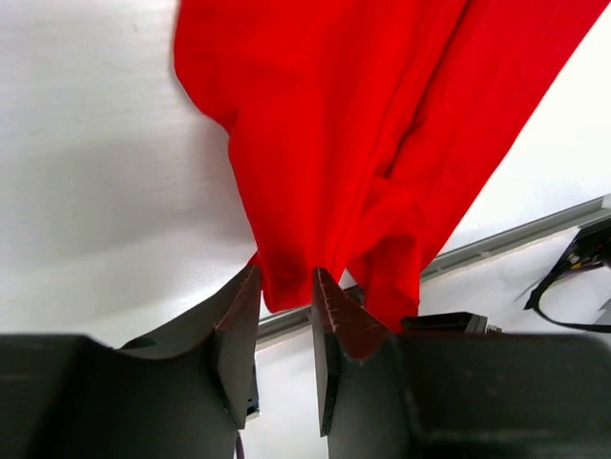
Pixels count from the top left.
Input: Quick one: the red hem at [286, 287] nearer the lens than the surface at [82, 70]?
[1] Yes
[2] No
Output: [2]
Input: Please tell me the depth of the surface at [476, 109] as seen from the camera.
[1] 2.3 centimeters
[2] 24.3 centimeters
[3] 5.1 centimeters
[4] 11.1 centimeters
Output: [2]
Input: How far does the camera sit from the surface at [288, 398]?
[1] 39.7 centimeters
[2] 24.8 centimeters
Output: [1]
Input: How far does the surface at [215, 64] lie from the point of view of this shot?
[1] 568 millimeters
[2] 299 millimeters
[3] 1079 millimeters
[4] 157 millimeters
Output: [4]
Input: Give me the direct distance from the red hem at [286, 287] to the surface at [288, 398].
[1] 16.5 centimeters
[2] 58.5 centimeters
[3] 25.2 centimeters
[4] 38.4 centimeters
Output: [3]
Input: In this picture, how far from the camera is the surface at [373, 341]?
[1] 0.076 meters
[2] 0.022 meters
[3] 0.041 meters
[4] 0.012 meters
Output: [1]
